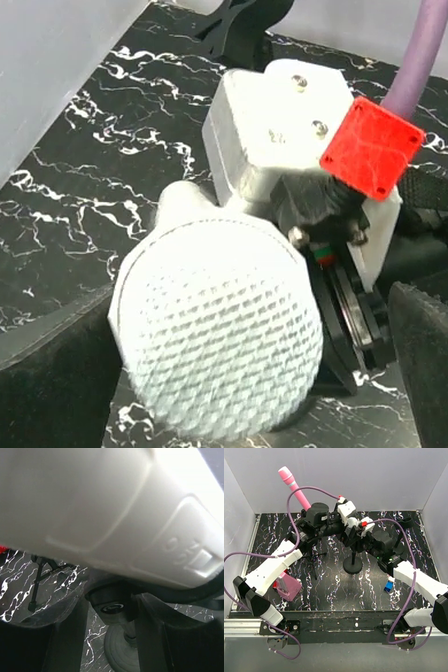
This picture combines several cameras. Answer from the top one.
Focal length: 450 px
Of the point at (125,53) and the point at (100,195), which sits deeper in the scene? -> The point at (125,53).
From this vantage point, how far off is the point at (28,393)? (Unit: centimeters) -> 8 cm.
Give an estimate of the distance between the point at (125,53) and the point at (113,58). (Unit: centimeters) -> 2 cm.
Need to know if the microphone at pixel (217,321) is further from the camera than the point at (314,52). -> No.
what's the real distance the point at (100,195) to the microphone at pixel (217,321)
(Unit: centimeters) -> 55 cm.
